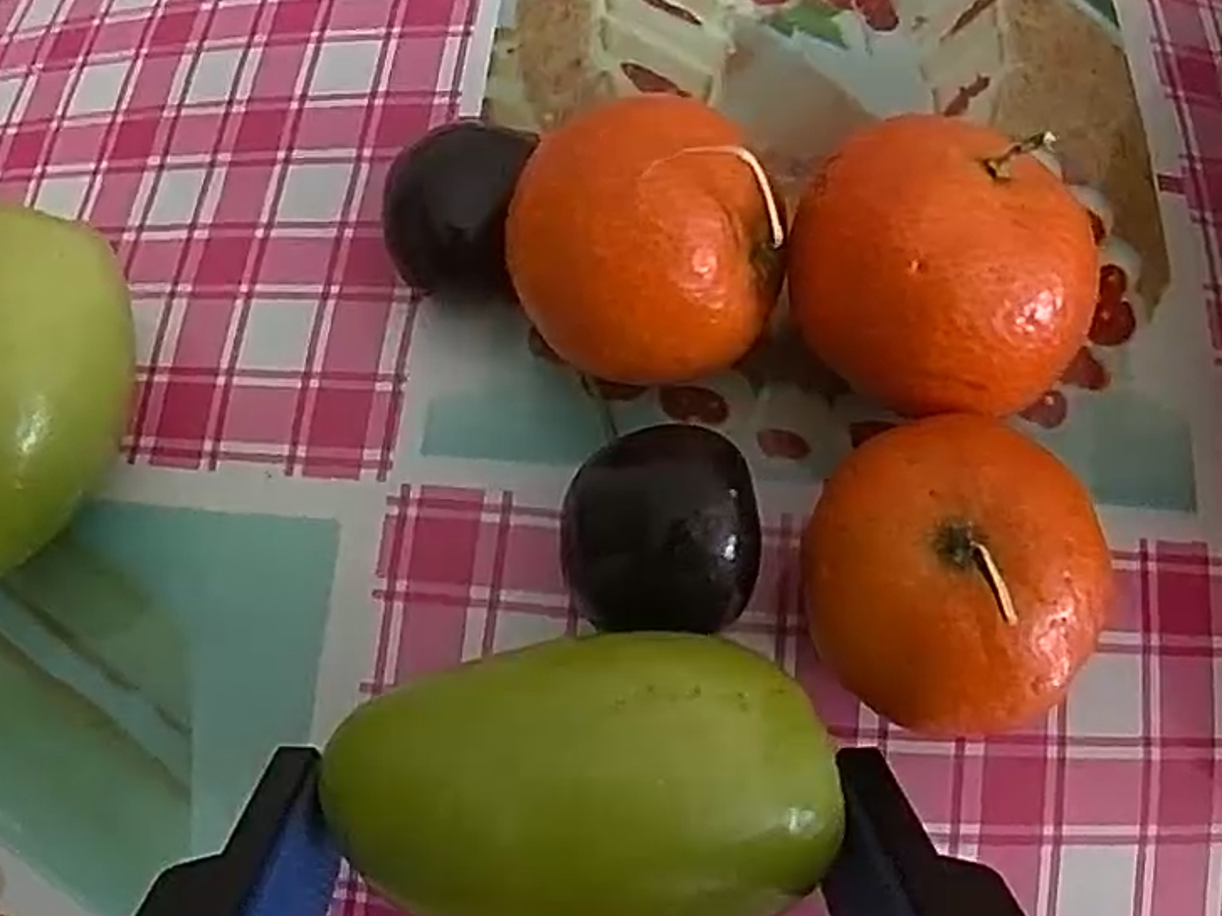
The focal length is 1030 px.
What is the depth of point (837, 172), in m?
0.11
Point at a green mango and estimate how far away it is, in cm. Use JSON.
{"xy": [605, 795], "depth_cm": 9.5}
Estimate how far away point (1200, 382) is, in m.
0.13
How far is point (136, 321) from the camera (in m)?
0.15
